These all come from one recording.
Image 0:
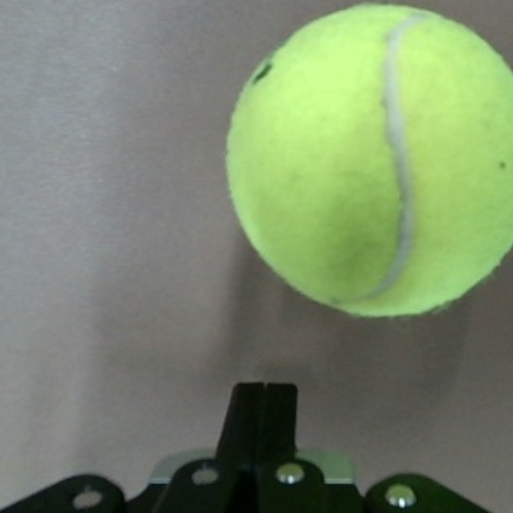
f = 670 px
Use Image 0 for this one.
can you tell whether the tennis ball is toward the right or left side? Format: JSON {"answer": "right"}
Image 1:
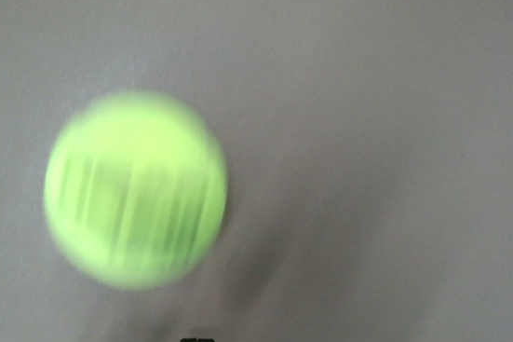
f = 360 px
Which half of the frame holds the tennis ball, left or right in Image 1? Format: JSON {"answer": "left"}
